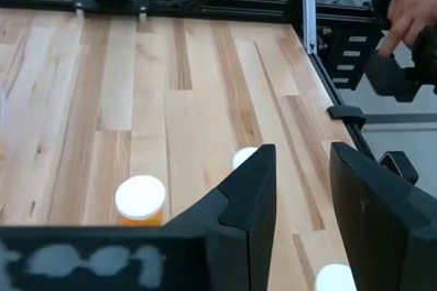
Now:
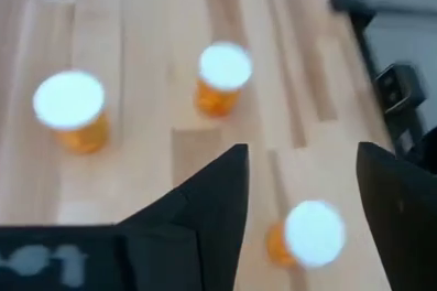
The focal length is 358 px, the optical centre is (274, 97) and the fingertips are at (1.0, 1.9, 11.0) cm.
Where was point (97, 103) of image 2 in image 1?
[160, 199]
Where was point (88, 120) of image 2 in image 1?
[153, 212]
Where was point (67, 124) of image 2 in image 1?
[139, 215]
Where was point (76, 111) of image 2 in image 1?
[144, 206]
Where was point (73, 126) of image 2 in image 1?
[142, 216]
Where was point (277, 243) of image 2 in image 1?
out of view
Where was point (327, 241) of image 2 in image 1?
out of view
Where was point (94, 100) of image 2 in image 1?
[158, 195]
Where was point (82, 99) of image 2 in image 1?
[149, 195]
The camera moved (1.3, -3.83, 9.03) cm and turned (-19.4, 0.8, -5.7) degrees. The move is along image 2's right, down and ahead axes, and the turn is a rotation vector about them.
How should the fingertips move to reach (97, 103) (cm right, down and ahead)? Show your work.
In image 1: (160, 199)
Lens distortion: small
With the camera's turn undone = (160, 199) rotated by (19.4, -0.8, 5.7) degrees = (155, 64)
Disparity in x = 155 - 97 = 58 px
Pixels from centre = 155 - 274 = -119 px
Depth = (focal length × move right - pixels from centre × move ahead) / disparity = (358 × 1.3 - (-119) × 9.03) / 58 = (465.4 - (-1074.57)) / 58 = 1539.97 / 58 = 26.6 cm
Right of the camera ≈ -13.3 cm
Down from the camera ≈ 0.5 cm
Offset = (right, down, depth) - fingertips = (-13.3, 0.5, 26.6) - (1.0, 1.9, 11.0) = (-14.3, -1.4, 15.6) cm
Would closing now pinch that exact spot? no
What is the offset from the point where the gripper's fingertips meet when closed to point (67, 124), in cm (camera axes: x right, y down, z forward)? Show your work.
In image 1: (139, 215)
Lens distortion: small
With the camera's turn undone = (139, 215) rotated by (19.4, -0.8, 5.7) degrees = (135, 77)
Disparity in x = 135 - 67 = 68 px
Pixels from centre = 135 - 274 = -139 px
Depth = (focal length × move right - pixels from centre × move ahead) / disparity = (358 × 1.3 - (-139) × 9.03) / 68 = (465.4 - (-1255.17)) / 68 = 1720.57 / 68 = 25.3 cm
Right of the camera ≈ -14.8 cm
Down from the camera ≈ 1.9 cm
Offset = (right, down, depth) - fingertips = (-14.8, 1.9, 25.3) - (1.0, 1.9, 11.0) = (-15.8, 0.0, 14.3) cm
Would closing now pinch that exact spot? no
